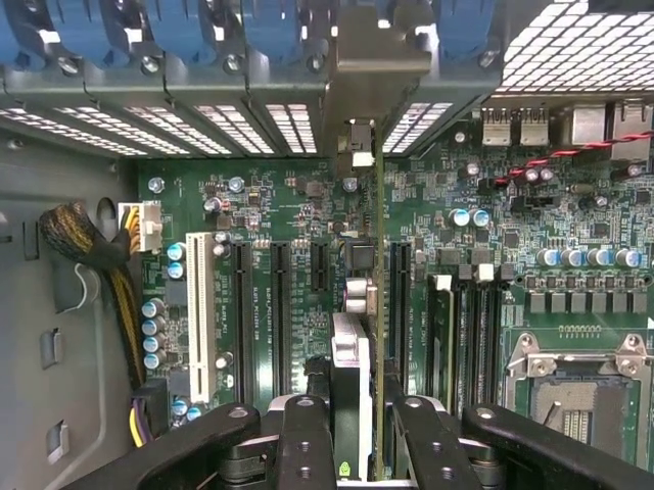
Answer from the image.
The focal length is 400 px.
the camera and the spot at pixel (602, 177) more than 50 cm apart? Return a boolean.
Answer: false
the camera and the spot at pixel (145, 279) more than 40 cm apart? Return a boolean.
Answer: false
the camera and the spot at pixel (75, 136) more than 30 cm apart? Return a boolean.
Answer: false
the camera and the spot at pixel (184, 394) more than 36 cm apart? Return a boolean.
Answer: false
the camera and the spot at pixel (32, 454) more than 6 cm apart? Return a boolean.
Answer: true
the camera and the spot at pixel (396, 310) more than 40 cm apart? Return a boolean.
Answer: false
